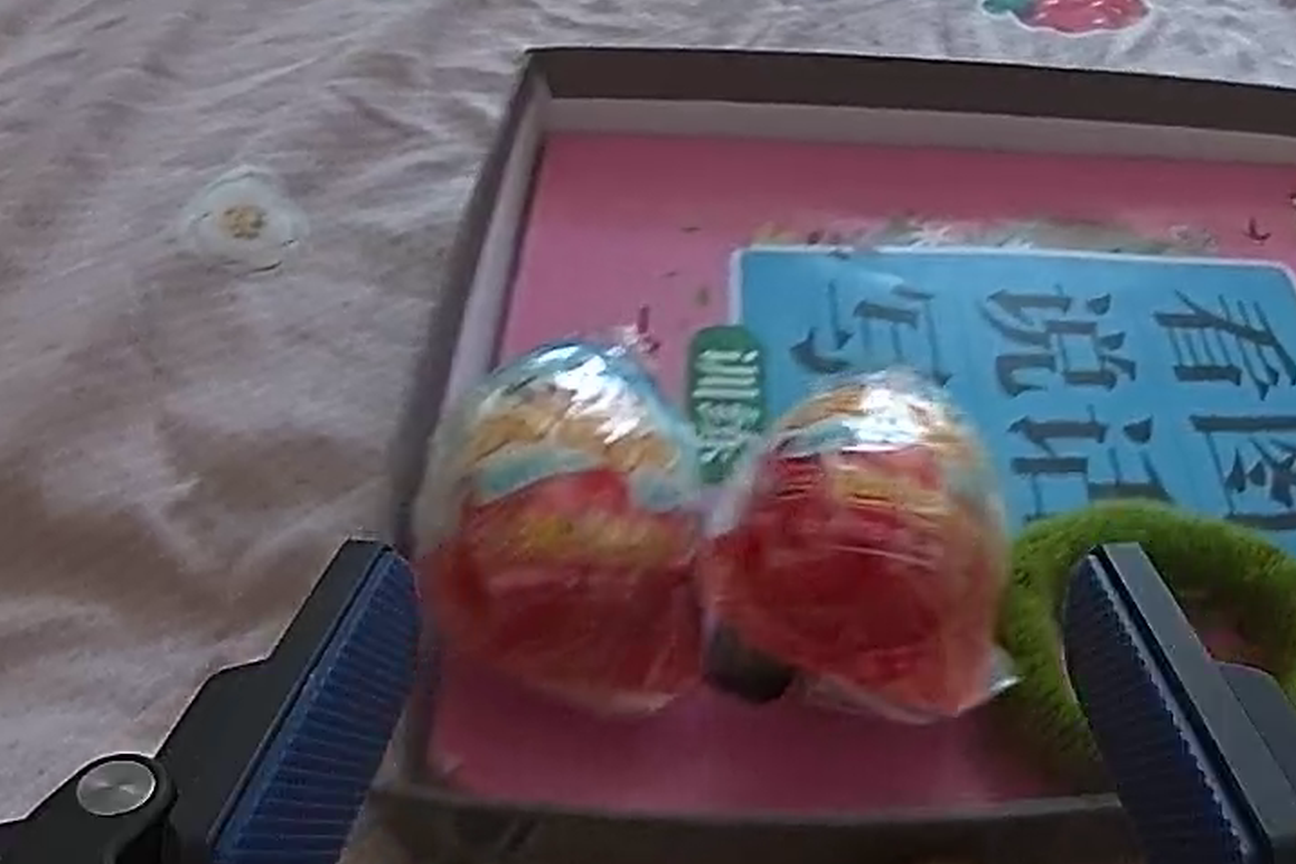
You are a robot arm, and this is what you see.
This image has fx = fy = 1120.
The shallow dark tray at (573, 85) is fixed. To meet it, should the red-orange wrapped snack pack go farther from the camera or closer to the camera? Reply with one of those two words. farther
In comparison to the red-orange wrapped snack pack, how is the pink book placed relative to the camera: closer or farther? farther
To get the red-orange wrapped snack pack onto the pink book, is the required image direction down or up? up
